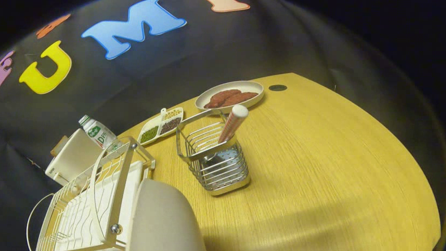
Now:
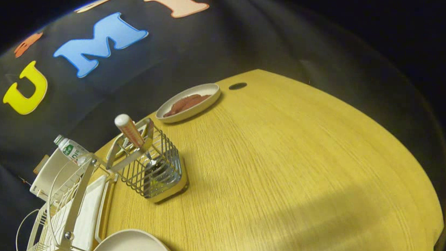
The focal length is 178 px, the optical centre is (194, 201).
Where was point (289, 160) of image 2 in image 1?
[341, 168]
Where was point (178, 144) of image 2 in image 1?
hidden
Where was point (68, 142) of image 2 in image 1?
[94, 123]
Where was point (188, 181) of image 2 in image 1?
[250, 177]
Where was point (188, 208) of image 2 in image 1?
[254, 204]
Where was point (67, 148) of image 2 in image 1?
[93, 129]
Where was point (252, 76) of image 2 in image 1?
[289, 79]
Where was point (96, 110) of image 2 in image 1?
[123, 94]
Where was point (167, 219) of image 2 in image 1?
[231, 212]
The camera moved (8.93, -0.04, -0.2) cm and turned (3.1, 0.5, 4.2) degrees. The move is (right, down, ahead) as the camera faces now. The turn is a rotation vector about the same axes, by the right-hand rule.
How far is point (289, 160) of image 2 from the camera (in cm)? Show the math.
Same point in image 1: (341, 168)
Lens distortion: too large to triangulate
Depth: about 19.6 cm
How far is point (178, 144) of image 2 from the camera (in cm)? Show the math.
Same point in image 1: hidden, so can't triangulate
Depth: about 34.6 cm
